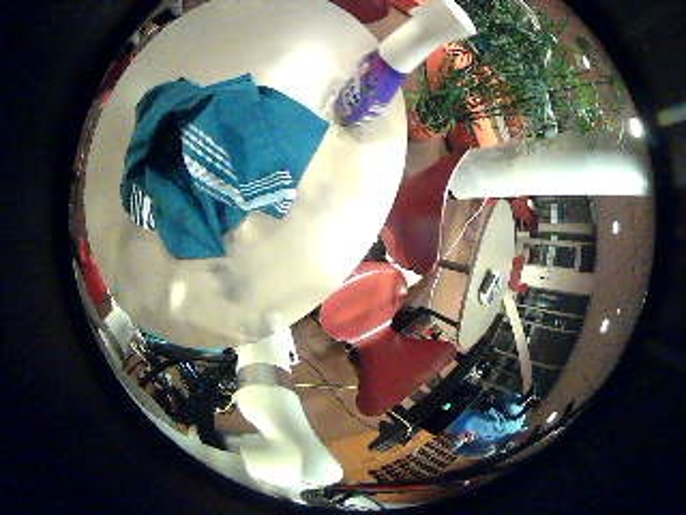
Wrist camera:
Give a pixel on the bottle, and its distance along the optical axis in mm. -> (369, 89), 181 millimeters
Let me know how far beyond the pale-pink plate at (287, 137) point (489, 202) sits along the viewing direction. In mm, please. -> The camera can't see the pale-pink plate from here.
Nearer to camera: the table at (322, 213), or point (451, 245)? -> the table at (322, 213)
